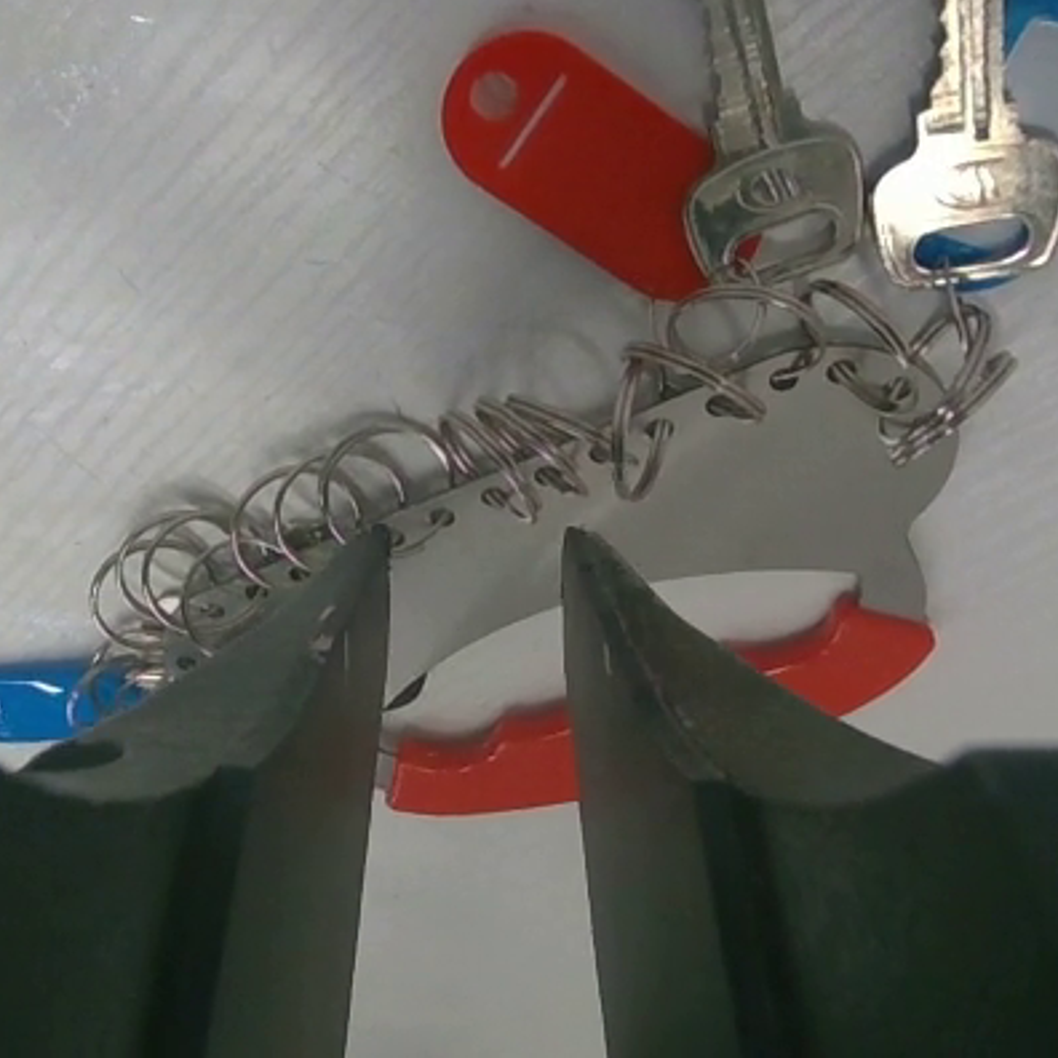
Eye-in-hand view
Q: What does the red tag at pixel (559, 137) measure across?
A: Maybe 0.022 m.
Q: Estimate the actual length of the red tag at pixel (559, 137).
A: Roughly 0.037 m.
